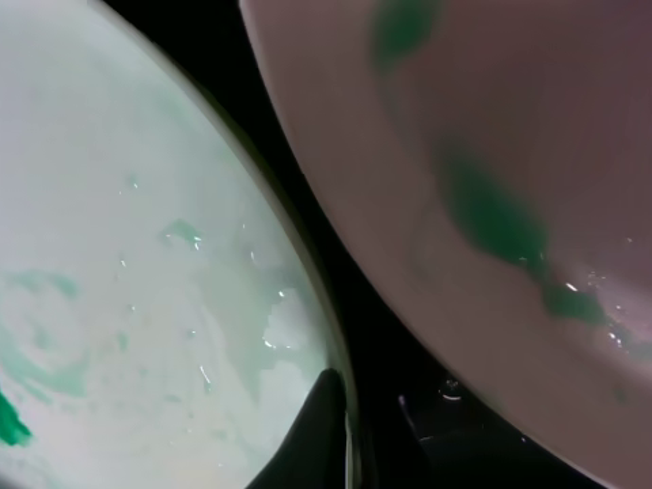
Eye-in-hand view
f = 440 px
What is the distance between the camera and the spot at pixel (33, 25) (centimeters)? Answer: Approximately 8.4 centimeters.
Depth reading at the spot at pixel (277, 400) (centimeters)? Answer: Approximately 10.0 centimeters.
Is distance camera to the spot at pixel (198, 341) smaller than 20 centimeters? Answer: Yes.
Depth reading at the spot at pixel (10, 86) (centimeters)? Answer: Approximately 9.0 centimeters.
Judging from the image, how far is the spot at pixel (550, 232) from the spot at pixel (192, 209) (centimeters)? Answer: Approximately 6.6 centimeters.
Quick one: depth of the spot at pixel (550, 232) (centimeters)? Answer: Approximately 7.1 centimeters.
